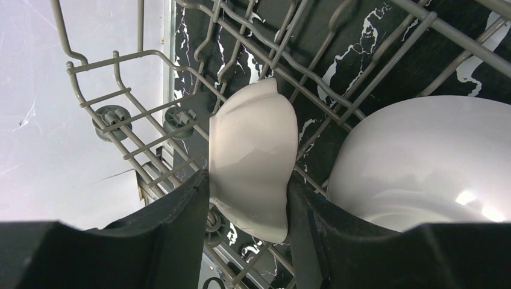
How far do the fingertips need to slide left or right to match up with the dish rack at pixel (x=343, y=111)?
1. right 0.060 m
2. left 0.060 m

1

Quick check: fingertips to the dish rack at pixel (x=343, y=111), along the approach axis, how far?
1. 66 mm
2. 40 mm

2

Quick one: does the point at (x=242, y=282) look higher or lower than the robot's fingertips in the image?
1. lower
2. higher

1

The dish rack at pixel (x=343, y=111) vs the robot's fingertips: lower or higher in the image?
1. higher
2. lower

1

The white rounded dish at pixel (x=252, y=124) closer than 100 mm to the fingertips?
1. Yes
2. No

1

